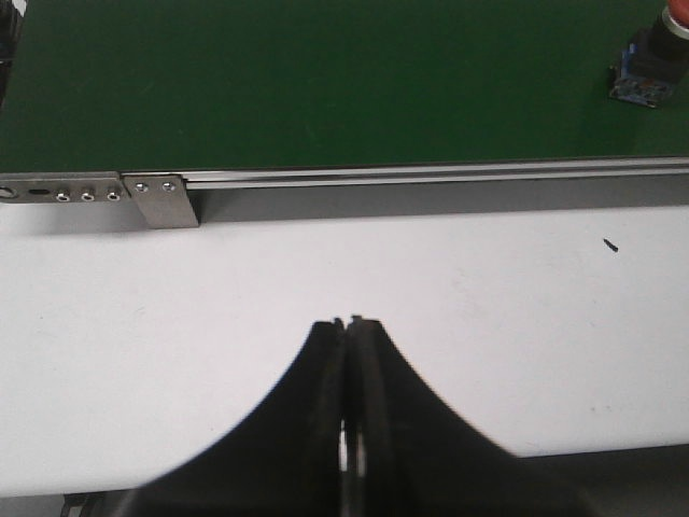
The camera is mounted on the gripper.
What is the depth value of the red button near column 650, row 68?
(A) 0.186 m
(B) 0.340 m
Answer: (B)
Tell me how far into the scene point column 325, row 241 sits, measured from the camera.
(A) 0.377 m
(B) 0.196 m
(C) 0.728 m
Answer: (A)
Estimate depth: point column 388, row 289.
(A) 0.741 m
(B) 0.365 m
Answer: (B)
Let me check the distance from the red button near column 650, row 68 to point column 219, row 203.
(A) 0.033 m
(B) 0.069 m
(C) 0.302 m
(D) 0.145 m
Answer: (C)
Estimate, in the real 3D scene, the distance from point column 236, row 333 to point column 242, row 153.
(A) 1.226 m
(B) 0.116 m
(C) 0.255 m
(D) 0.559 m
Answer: (B)
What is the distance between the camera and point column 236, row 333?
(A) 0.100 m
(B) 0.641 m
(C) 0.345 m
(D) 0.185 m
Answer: (C)
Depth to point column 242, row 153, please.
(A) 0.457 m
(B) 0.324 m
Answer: (B)
